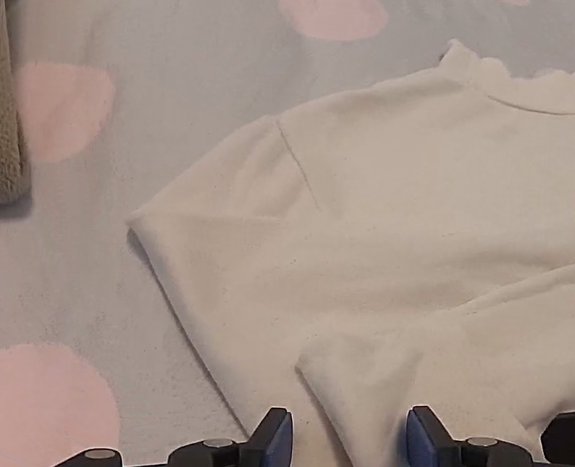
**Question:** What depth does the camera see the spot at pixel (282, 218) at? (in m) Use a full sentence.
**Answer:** By my estimate, the spot at pixel (282, 218) is 0.219 m from the camera.

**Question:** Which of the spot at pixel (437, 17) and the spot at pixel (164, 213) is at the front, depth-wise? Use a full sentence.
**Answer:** Of the spot at pixel (437, 17) and the spot at pixel (164, 213), the shallower in depth is the spot at pixel (164, 213).

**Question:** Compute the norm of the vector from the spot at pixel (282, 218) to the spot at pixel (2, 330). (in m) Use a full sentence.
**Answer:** Going straight from the spot at pixel (282, 218) to the spot at pixel (2, 330) covers 0.118 m.

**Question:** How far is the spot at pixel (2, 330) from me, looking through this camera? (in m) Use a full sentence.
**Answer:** The spot at pixel (2, 330) sits 0.179 m from the camera.

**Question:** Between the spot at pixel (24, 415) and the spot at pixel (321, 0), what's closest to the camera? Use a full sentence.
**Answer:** Of the spot at pixel (24, 415) and the spot at pixel (321, 0), the lower depth value goes to the spot at pixel (24, 415).

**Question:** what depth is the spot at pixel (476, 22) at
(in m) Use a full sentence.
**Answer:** Relative to the camera, the spot at pixel (476, 22) sits at a depth of 0.358 m.

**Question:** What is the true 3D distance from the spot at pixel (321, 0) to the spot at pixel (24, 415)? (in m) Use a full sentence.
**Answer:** The 3D distance between the spot at pixel (321, 0) and the spot at pixel (24, 415) comes to 0.287 m.

